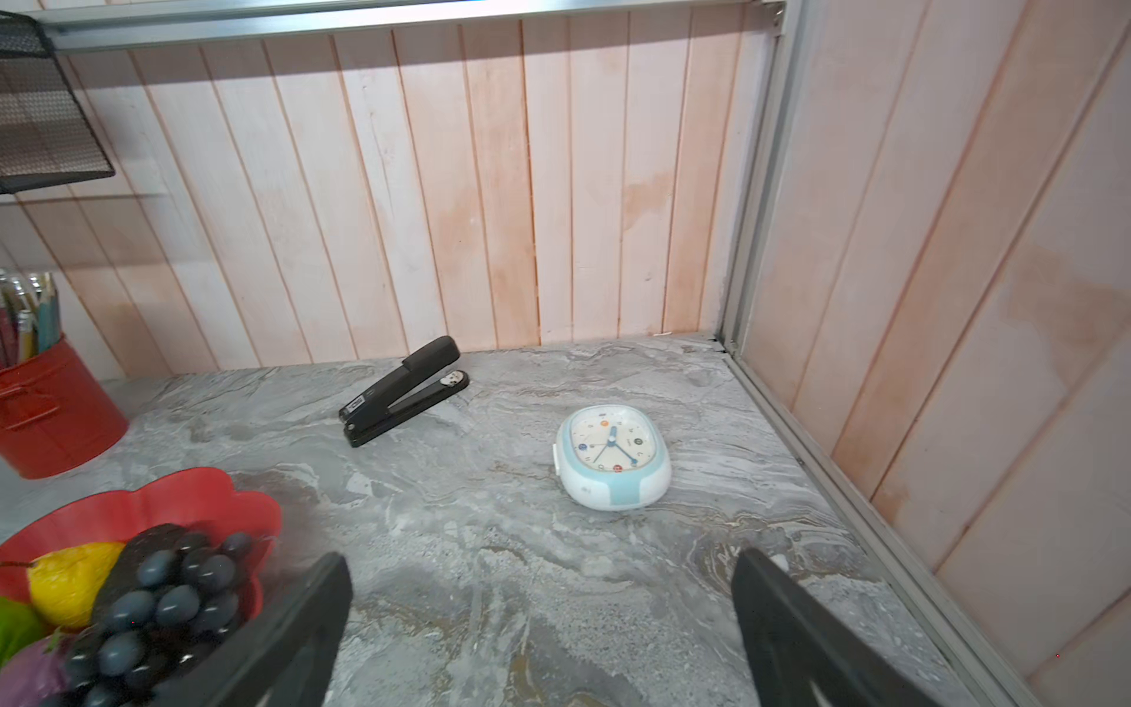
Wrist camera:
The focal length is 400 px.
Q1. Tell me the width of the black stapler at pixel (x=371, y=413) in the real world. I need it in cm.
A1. 5.6 centimeters

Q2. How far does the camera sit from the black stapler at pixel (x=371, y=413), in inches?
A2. 16.8 inches

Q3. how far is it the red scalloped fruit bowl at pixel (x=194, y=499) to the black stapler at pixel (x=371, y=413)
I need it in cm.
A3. 15.3 centimeters

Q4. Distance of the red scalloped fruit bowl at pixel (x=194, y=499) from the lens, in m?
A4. 0.330 meters

